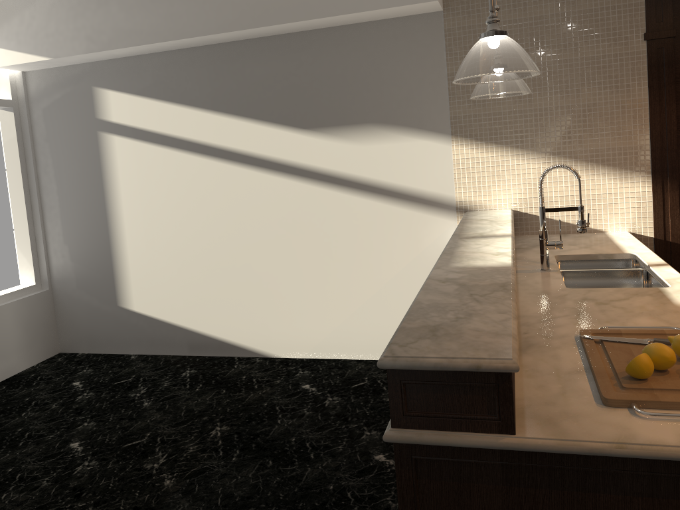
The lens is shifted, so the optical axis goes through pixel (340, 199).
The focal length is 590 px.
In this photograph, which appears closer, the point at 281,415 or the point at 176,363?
the point at 281,415

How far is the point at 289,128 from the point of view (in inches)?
174

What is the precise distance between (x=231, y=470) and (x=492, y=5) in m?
2.54

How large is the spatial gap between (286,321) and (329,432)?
1.36 metres

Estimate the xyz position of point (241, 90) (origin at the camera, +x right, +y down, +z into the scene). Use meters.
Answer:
(-0.76, -0.84, 4.51)

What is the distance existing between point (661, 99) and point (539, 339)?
2477 mm

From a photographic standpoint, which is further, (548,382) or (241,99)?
(241,99)

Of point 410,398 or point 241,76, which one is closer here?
point 410,398

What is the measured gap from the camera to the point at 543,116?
3.92 meters

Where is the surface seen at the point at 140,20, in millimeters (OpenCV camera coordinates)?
(-1478, -1323, 4341)

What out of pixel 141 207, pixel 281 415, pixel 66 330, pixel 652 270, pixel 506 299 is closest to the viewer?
pixel 506 299

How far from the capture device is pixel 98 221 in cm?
499

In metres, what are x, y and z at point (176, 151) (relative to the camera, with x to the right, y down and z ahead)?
(-1.32, -0.39, 4.71)

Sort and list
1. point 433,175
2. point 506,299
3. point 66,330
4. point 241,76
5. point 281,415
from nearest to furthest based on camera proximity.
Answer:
point 506,299
point 281,415
point 433,175
point 241,76
point 66,330

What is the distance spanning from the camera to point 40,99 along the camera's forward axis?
16.5 feet

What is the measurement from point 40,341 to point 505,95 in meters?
4.32

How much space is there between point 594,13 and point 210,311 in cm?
356

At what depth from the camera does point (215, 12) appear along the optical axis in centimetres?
417

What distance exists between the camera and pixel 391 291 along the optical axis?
4337 mm

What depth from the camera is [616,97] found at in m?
3.78

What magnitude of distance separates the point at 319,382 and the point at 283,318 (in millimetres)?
694

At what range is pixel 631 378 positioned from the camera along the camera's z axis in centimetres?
155

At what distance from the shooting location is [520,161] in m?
3.99
